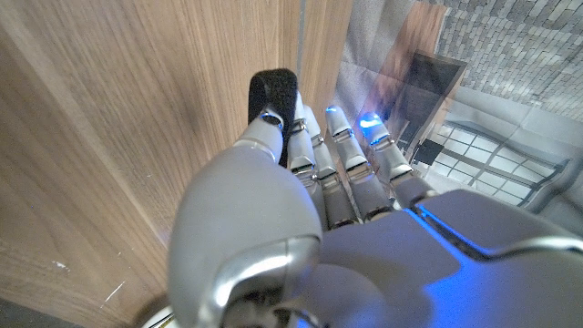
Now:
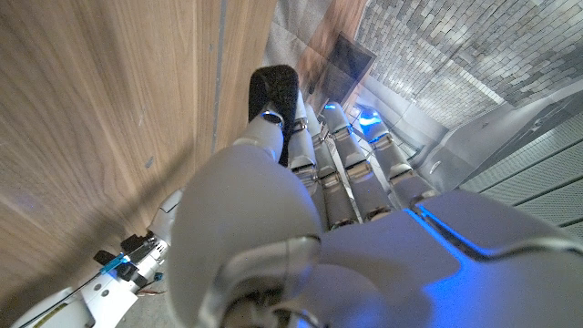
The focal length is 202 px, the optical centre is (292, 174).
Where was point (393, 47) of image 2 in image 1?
[491, 48]
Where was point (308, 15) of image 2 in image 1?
[377, 45]
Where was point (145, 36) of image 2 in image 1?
[242, 86]
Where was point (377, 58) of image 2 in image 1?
[469, 65]
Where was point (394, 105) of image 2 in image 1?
[504, 113]
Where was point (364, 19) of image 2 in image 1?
[445, 29]
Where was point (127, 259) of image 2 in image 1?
hidden
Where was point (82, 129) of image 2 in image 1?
[197, 164]
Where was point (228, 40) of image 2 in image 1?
[303, 82]
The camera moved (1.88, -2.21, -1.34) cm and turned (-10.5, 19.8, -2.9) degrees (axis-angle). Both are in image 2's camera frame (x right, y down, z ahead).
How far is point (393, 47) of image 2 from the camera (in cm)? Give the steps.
Match in image 1: (491, 48)
Lens distortion: small, but non-square pixels can throw off triangulation
Depth by eye ≈ 55.0 cm
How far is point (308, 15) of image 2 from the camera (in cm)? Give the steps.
Match in image 1: (377, 45)
Lens distortion: small, but non-square pixels can throw off triangulation
Depth by eye ≈ 56.4 cm
